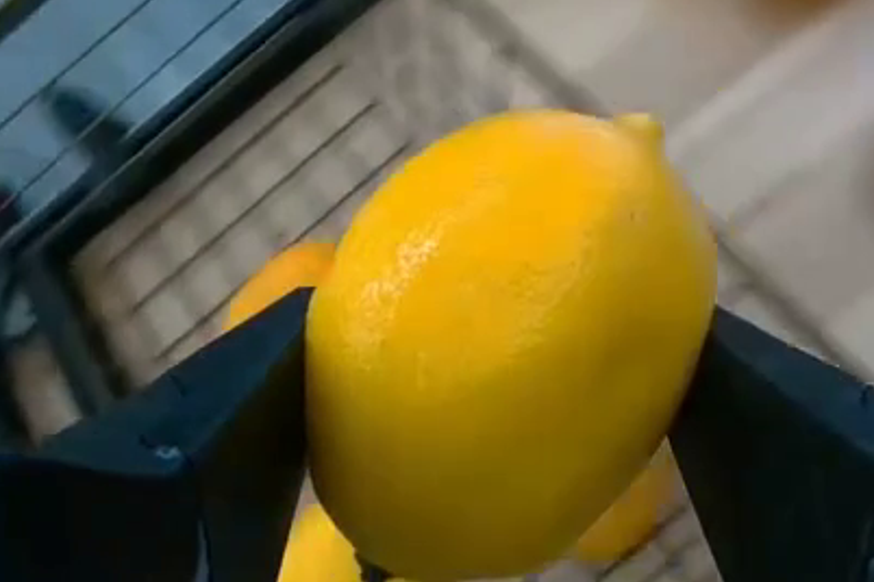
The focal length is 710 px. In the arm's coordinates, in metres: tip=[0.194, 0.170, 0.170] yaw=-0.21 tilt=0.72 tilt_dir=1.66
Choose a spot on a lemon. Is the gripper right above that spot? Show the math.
Lemon: at (512, 342)
Going straight down, the gripper lands at: (476, 329)
Offset right in the picture ~ 0.009 m
Offset up in the picture ~ -0.006 m
Picture right, in the arm's axes = (cos(yaw), sin(yaw)) = (cos(-0.21), sin(-0.21)) = (0.978, -0.208)
Picture up, in the arm's axes = (-sin(yaw), cos(yaw)) = (0.208, 0.978)
Move = offset right * picture right + offset up * picture up = 0.009 * (0.978, -0.208) + (-0.006) * (0.208, 0.978) = (0.008, -0.008) m
New position = tip + move = (0.194, 0.170) + (0.008, -0.008) = (0.202, 0.162) m
Distance to move = sqrt(0.008**2 + (-0.008)**2) = 0.011 m
Lined up (within 0.02 m)? 0.011 < 0.02, so yes
